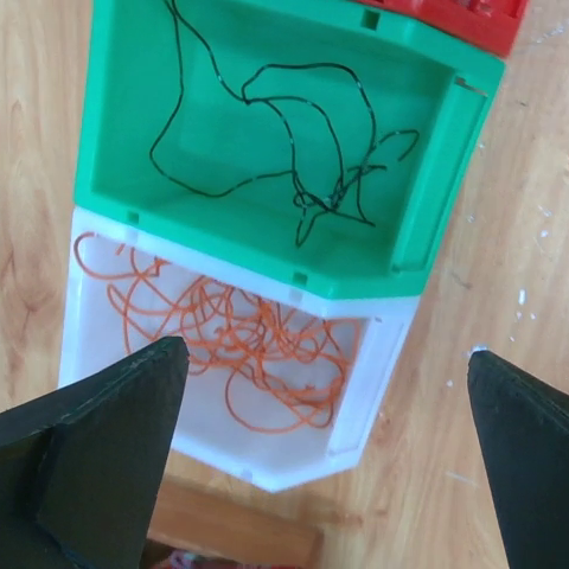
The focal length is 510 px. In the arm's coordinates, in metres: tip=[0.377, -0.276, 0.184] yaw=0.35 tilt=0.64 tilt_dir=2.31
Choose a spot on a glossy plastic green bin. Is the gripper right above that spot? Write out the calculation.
Glossy plastic green bin: at (428, 77)
Going straight down, the gripper lands at: (394, 263)
Error right in the picture ≈ 0.007 m
Error up in the picture ≈ 0.092 m
Picture right, in the arm's axes = (cos(yaw), sin(yaw)) = (cos(0.35), sin(0.35)) = (0.939, 0.343)
Picture up, in the arm's axes = (-sin(yaw), cos(yaw)) = (-0.343, 0.939)
Move = error right × picture right + error up × picture up = 0.007 × (0.939, 0.343) + 0.092 × (-0.343, 0.939) = (-0.025, 0.089) m
Target = tip + move = (0.377, -0.276) + (-0.025, 0.089) = (0.352, -0.187) m
Distance to move = √((-0.025)² + 0.089²) = 0.092 m
Lined up (within 0.02 m)? 0.092 ≥ 0.02, so no
